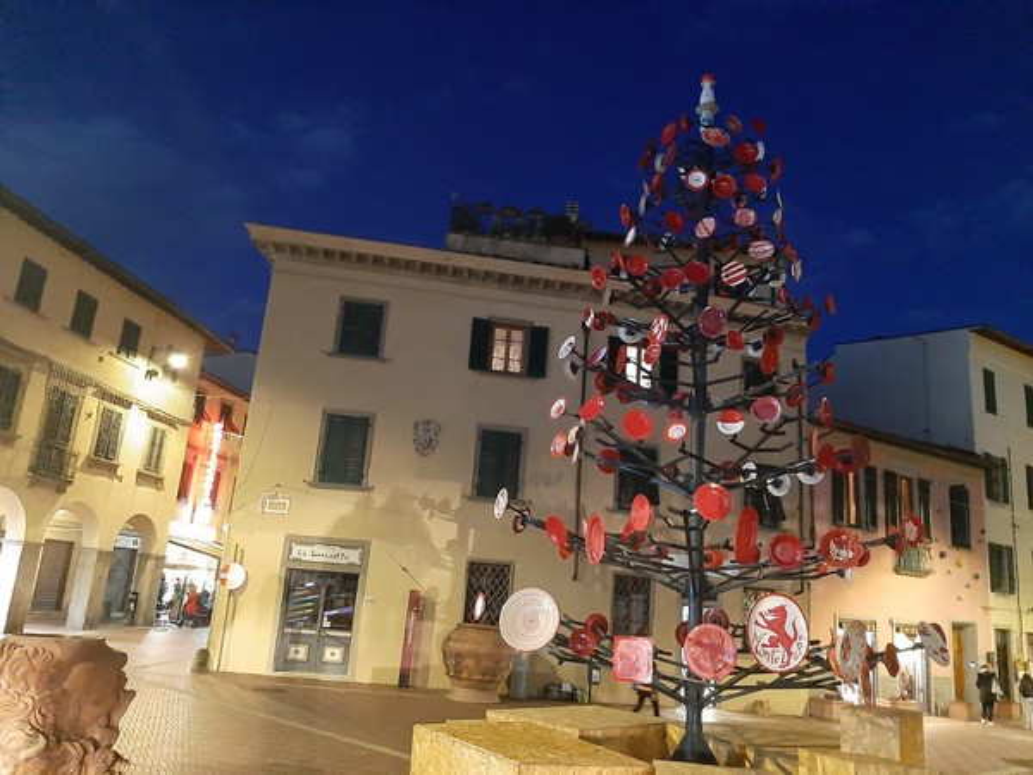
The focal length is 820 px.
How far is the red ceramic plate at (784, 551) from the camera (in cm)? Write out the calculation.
Edge pixels: (768, 551), (805, 551)
Actual size ≈ 25.5 cm
Size in pixels = 805 − 768 = 37 px
Distance from the camera = focal length × actual size ÷ size in pixels = 820 × 25.5 ÷ 37 = 565.1 cm
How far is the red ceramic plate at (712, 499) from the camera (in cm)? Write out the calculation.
Edge pixels: (712, 482), (712, 521)
Actual size ≈ 25.1 cm
Size in pixels = 521 − 482 = 39 px
Distance from the camera = focal length × actual size ÷ size in pixels = 820 × 25.1 ÷ 39 = 527.7 cm
